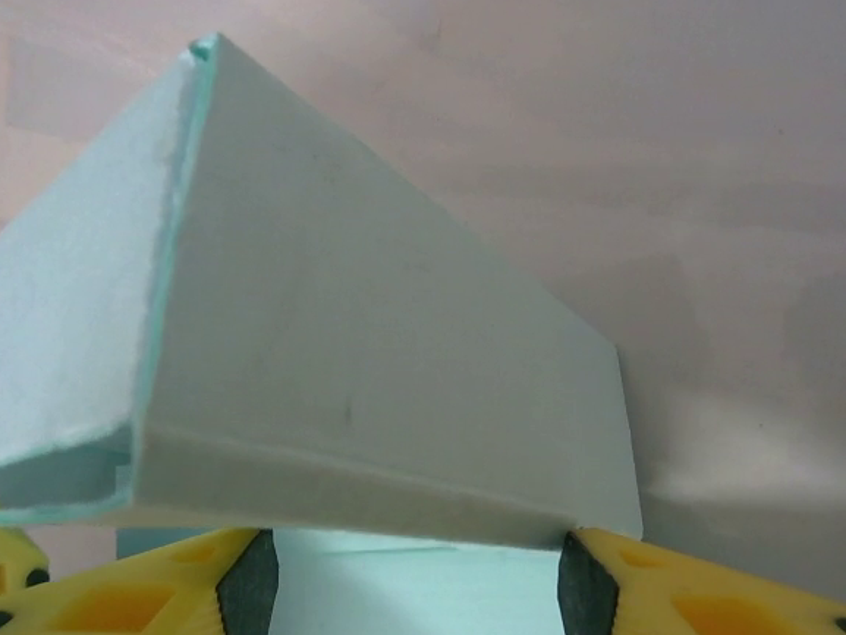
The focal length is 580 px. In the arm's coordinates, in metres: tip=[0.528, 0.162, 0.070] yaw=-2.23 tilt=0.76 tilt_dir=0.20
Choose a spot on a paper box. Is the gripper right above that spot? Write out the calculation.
Paper box: pixel (230, 326)
Going straight down, the gripper lands at: (544, 490)
Error right in the image: about 0.009 m (measured in the arm's xy plane; from this camera angle, the point appears left of the landing spot)
Error up in the image: about 0.036 m
Image right, in the arm's axes = (cos(yaw), sin(yaw)) = (cos(-2.23), sin(-2.23)) = (-0.612, -0.790)
Image up, in the arm's axes = (-sin(yaw), cos(yaw)) = (0.790, -0.612)
Move = error right * image right + error up * image up = 0.009 * (-0.612, -0.790) + 0.036 * (0.790, -0.612) = (0.023, -0.029) m
Target = tip + move = (0.528, 0.162) + (0.023, -0.029) = (0.551, 0.133) m
Distance to move = sqrt(0.023^2 + (-0.029)^2) = 0.037 m
Lined up (within 0.02 m)? 0.037 >= 0.02, so no
